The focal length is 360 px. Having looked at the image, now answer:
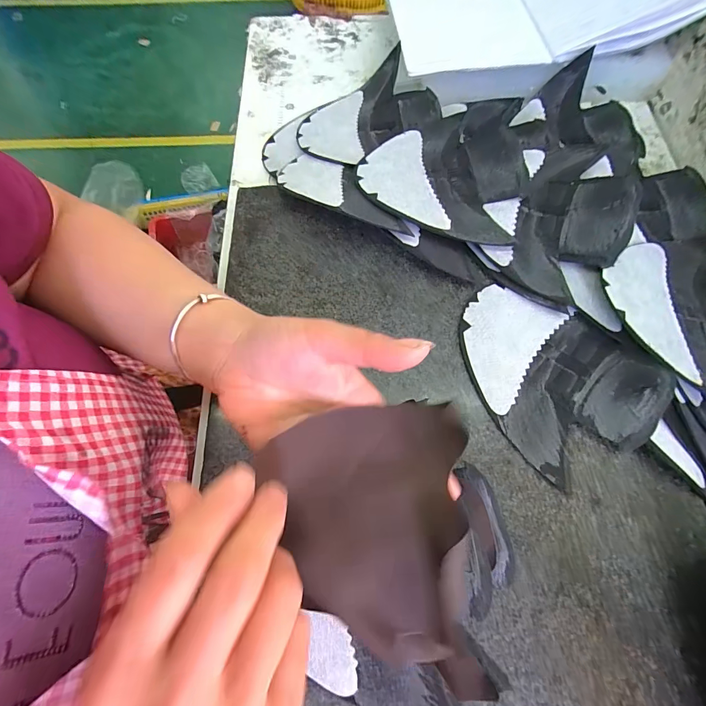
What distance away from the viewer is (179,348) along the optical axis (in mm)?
232

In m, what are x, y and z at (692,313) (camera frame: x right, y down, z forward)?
(0.311, -0.036, 0.327)

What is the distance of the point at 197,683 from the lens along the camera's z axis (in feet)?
0.40

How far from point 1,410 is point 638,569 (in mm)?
404

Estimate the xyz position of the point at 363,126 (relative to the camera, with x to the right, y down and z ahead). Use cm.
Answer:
(1.2, -27.1, 42.5)

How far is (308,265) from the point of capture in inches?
13.99

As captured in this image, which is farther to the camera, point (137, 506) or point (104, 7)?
point (104, 7)

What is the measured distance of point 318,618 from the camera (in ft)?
0.82

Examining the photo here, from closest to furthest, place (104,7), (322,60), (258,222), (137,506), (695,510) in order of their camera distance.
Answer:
(137,506) < (695,510) < (258,222) < (322,60) < (104,7)

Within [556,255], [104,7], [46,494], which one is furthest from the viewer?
[104,7]

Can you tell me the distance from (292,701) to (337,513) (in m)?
0.08

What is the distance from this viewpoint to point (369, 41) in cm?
50.7

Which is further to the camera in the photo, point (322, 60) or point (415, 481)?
point (322, 60)

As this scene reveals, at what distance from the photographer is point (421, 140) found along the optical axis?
399 millimetres

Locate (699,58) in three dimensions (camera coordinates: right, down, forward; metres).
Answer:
(0.382, -0.325, 0.393)

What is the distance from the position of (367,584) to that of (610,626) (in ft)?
0.62

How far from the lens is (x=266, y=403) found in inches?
8.69

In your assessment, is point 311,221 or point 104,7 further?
point 104,7

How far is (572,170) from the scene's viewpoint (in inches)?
14.37

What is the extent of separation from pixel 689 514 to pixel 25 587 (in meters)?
0.43

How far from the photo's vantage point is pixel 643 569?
26.1cm

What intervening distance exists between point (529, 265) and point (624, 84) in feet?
1.03

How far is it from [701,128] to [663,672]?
0.52 meters
